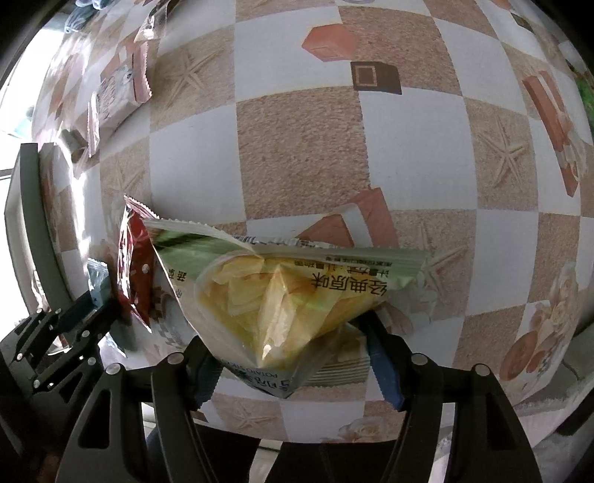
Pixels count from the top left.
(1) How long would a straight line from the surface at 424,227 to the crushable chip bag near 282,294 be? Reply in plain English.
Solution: Straight-line distance, the surface at 424,227 to the crushable chip bag near 282,294: 7.7 cm.
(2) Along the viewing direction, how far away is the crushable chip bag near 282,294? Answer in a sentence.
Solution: By my estimate, the crushable chip bag near 282,294 is 7.4 cm from the camera.
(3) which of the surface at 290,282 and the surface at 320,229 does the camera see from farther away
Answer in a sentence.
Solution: For the surface at 290,282 versus the surface at 320,229, the deeper object is the surface at 320,229.
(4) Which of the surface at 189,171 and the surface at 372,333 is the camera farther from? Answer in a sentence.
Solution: Comparing the surface at 372,333 and the surface at 189,171, the more distant object is the surface at 189,171.
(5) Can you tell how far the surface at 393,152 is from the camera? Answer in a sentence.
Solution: The surface at 393,152 lies at roughly 9.2 cm from the camera.
